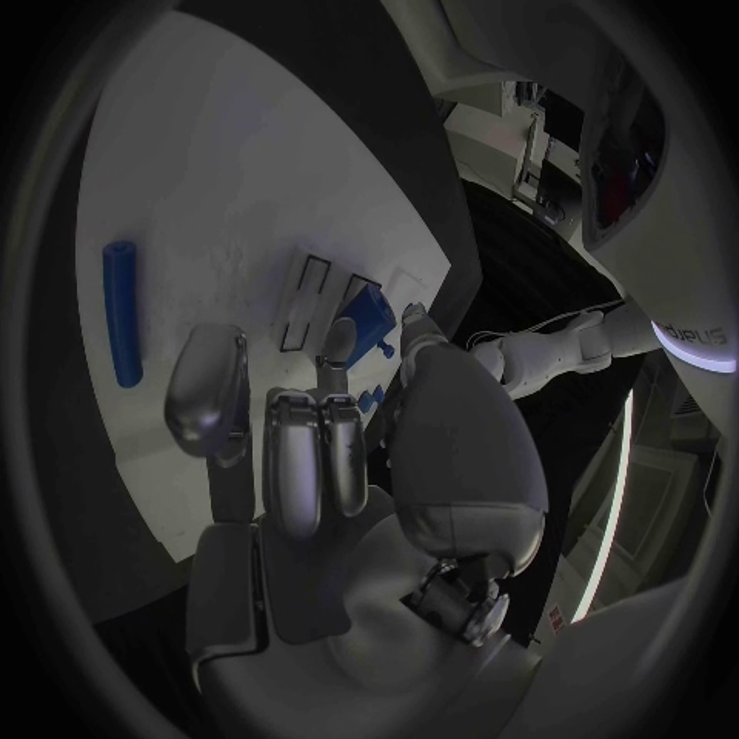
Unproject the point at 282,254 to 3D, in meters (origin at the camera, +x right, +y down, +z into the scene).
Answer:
(-0.046, -0.052, 0.106)

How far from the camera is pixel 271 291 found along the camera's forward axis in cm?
11.4

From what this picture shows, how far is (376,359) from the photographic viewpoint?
275mm

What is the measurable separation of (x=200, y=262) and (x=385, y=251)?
0.14 meters

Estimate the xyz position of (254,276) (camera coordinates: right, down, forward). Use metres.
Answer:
(-0.060, -0.040, 0.101)

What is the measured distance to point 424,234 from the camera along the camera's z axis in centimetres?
20.6

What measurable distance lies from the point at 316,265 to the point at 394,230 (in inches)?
3.30

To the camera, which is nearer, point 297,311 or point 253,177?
point 253,177

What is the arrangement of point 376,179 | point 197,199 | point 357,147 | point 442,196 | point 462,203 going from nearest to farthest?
point 197,199 < point 357,147 < point 376,179 < point 442,196 < point 462,203

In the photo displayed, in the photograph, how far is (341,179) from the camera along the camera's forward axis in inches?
4.15

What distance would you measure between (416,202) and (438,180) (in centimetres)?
4.1

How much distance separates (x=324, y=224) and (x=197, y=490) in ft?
0.63

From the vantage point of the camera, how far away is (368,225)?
0.469 ft

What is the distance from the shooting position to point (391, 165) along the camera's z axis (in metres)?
0.12

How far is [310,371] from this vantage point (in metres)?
0.19

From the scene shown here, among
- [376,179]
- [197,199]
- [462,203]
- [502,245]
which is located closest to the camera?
[197,199]

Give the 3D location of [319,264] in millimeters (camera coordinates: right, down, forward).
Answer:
(-29, -54, 127)

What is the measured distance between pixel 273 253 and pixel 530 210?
1576 mm

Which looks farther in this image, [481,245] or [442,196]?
[481,245]

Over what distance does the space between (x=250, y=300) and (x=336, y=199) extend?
0.234ft

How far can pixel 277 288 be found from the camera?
0.381ft

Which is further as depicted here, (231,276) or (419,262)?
(419,262)

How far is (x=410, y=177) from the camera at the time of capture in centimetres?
14.6
